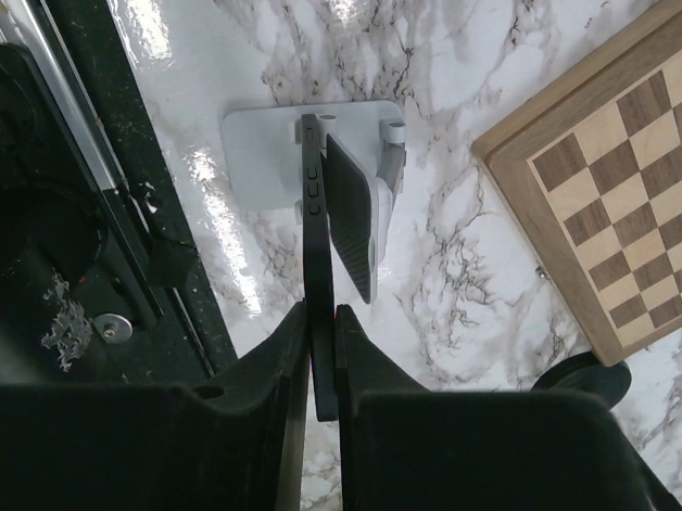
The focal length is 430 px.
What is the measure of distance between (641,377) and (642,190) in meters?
0.29

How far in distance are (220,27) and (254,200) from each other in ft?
0.34

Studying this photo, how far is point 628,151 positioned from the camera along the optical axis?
0.28m

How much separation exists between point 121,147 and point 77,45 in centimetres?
6.0

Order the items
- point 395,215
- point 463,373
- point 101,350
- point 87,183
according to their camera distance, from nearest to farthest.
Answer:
point 87,183, point 395,215, point 101,350, point 463,373

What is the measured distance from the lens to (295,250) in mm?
315

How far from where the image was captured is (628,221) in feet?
1.04

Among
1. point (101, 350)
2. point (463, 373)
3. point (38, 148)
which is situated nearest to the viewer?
point (38, 148)

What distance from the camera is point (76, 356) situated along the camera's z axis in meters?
0.19

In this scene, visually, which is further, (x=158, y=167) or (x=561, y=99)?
(x=158, y=167)

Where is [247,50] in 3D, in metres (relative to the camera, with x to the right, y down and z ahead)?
(-0.053, -0.115, 0.239)

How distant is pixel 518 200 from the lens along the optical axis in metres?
0.29

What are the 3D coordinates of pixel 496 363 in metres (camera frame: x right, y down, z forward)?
(0.157, 0.110, 0.427)

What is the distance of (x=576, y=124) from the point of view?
26.7 cm

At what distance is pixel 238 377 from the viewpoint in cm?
8.2

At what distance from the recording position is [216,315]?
35.6 cm

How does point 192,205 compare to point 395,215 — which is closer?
point 192,205

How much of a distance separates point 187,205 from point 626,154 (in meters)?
0.30

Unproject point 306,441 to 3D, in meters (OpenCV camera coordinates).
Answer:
(-0.036, 0.197, 0.448)

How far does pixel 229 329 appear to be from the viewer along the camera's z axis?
13.64 inches

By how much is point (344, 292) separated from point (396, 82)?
162 mm

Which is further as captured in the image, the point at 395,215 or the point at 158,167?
the point at 395,215

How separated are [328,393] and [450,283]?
0.24 m
